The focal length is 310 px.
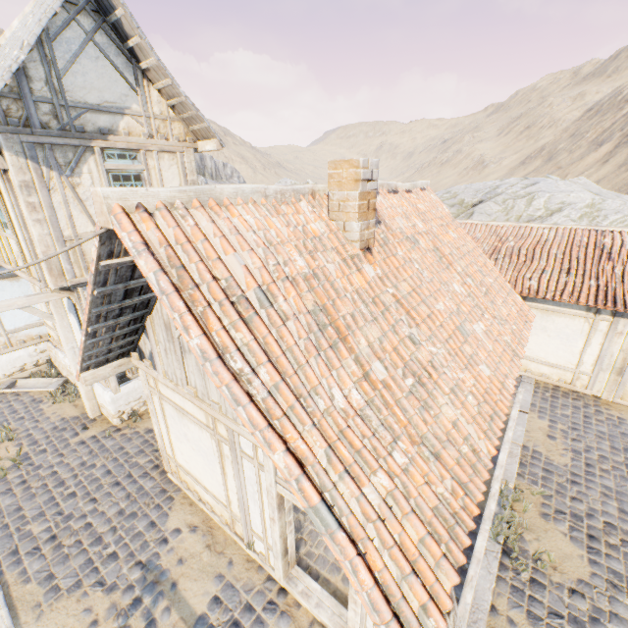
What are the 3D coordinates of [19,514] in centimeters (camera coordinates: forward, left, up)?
(633, 594, -404)

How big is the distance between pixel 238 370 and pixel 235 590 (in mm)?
4821

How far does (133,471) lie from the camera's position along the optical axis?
7242 mm

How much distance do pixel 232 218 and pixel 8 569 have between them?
728 centimetres

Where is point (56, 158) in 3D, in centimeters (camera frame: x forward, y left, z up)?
(647, 531, 320)

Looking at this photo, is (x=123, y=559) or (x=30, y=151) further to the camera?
(x=30, y=151)

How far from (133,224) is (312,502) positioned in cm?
263

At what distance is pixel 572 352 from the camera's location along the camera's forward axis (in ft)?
31.1

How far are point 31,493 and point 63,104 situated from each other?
8.21 m

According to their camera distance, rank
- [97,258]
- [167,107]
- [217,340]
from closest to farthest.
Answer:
1. [217,340]
2. [97,258]
3. [167,107]

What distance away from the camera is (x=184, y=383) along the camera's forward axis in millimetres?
4758

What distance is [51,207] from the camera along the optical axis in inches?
258

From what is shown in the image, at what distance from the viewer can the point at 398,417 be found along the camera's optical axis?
10.7 feet

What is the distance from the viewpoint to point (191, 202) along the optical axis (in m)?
3.15

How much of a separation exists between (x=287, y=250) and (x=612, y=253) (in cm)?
1087

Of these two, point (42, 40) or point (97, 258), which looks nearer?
point (97, 258)

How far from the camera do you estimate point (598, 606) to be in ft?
15.9

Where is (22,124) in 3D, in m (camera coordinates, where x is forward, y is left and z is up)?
(6.05, 5.62, 3.66)

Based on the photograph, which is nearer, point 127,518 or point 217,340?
point 217,340

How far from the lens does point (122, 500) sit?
21.6 ft

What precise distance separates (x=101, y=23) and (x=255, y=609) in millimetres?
11424

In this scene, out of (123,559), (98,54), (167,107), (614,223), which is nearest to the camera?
(123,559)

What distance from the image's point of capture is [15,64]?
5230mm
